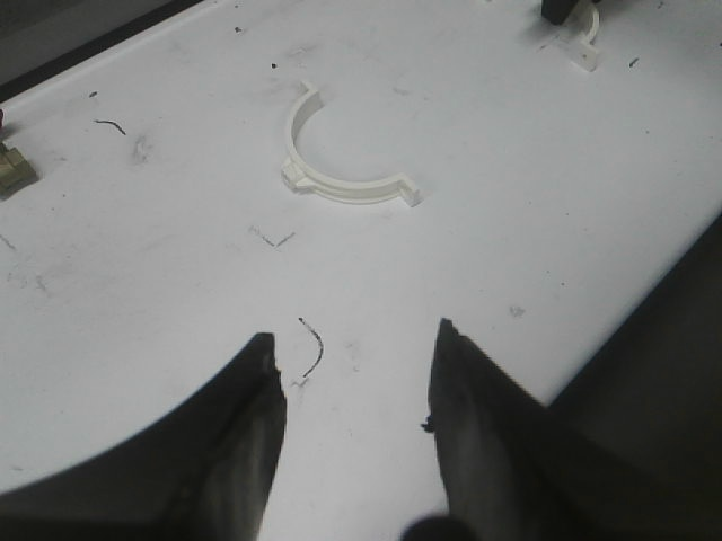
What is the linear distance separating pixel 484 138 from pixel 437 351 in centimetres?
37.2

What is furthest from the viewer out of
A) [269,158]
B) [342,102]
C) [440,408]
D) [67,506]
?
[342,102]

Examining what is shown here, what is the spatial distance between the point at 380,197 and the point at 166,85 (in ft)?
0.76

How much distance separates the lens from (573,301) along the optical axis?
38.3 centimetres

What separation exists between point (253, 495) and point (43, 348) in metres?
0.34

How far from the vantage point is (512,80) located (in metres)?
0.50

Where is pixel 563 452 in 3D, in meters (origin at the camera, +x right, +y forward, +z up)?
(0.027, 0.075, -0.028)

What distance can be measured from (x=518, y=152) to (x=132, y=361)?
0.33 m

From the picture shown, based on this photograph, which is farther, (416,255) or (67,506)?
(416,255)

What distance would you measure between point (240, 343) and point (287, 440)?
0.07 meters

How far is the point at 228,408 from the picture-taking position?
8.7cm

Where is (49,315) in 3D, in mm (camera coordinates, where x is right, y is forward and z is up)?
(-214, 382, -48)

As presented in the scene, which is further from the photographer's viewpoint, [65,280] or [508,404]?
[65,280]

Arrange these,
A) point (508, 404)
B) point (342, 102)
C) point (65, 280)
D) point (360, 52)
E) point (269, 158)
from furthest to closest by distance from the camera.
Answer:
point (360, 52) > point (342, 102) > point (269, 158) > point (65, 280) > point (508, 404)

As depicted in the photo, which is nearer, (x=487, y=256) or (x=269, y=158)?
(x=487, y=256)

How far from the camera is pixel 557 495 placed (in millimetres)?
66

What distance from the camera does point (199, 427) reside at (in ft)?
0.26

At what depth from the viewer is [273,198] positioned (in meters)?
0.43

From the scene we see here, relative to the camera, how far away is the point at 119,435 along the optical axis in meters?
0.34

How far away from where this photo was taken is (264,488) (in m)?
0.10

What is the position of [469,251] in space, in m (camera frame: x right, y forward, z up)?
(0.079, 0.405, -0.005)

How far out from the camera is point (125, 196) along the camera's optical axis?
1.424ft

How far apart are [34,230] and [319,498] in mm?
289
